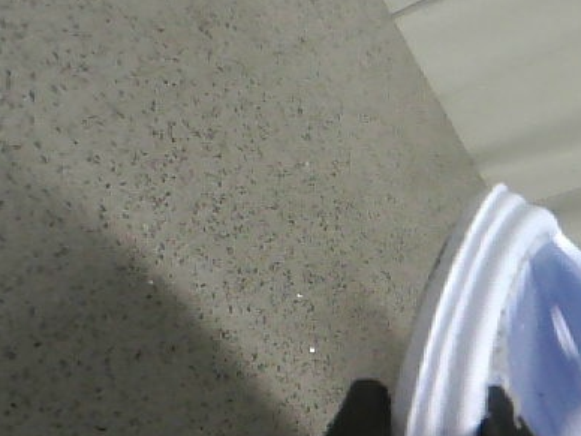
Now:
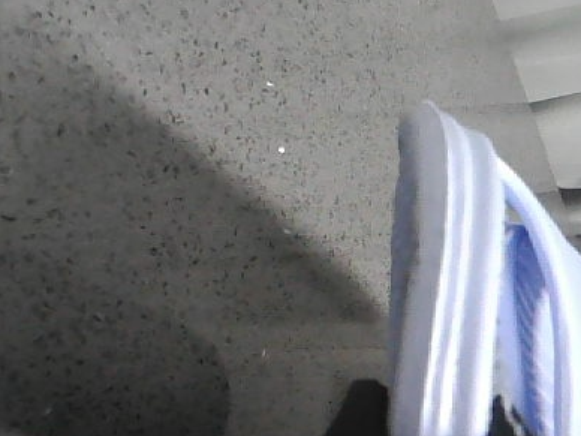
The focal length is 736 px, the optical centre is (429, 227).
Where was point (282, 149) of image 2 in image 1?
[312, 349]
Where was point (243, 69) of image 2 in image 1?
[277, 286]
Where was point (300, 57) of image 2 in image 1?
[323, 270]
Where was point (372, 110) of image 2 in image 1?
[389, 305]
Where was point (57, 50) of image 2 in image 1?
[135, 292]
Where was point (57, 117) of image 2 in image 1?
[135, 344]
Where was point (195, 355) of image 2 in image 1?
out of view
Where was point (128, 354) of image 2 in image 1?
out of view
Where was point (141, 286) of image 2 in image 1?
out of view
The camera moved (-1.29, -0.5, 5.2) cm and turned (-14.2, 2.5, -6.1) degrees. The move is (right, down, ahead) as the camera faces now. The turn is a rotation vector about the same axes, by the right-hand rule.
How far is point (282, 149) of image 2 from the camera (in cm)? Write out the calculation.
In image 1: (312, 349)
Lens distortion: small
Without the rotation = (312, 349) rotated by (14.2, -2.5, 6.1) degrees = (277, 151)
Disparity in x = 277 - 282 = -5 px, too small to triangulate
Estimated depth ~ 31.6 cm
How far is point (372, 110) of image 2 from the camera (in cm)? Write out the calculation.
In image 1: (389, 305)
Lens distortion: small
Without the rotation = (389, 305) rotated by (14.2, -2.5, 6.1) degrees = (358, 115)
Disparity in x = 358 - 372 = -14 px
Pixels from centre = 358 - 429 = -71 px
Depth = (focal length * move right - pixels from centre * move ahead) / disparity = (736 * (-1.29) - (-71) * 5.2) / (-14) = (-949.44 - (-369.2)) / (-14) = -580.24 / (-14) = 41.4 cm
